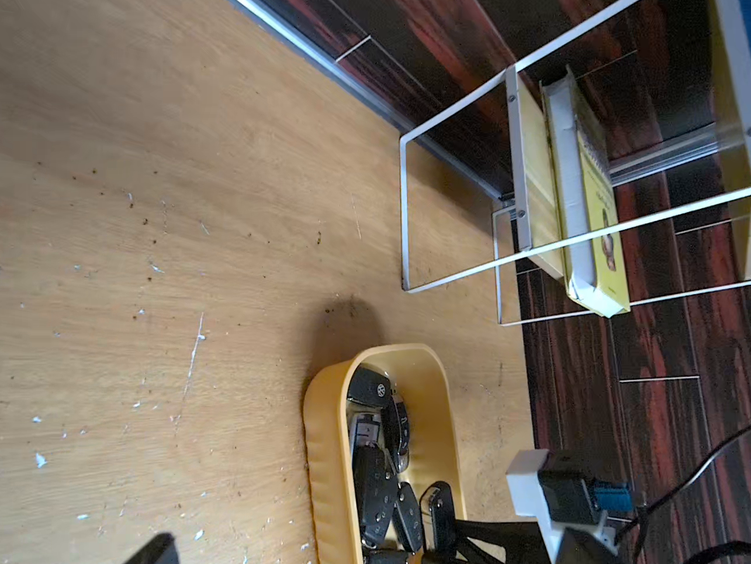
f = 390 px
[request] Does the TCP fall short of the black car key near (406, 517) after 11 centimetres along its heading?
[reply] yes
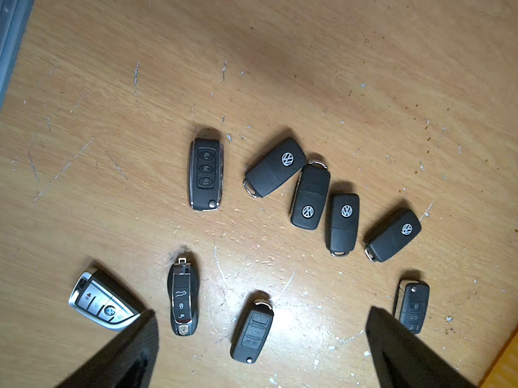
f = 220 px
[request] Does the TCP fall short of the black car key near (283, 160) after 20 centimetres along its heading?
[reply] no
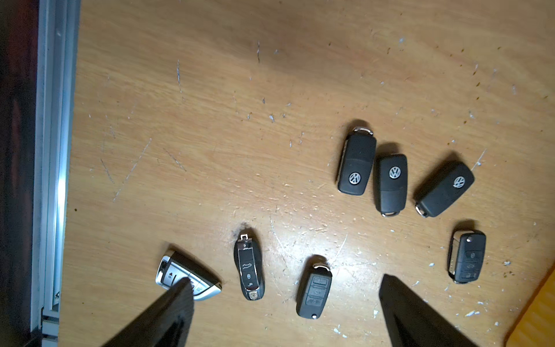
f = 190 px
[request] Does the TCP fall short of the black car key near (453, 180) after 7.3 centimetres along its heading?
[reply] yes
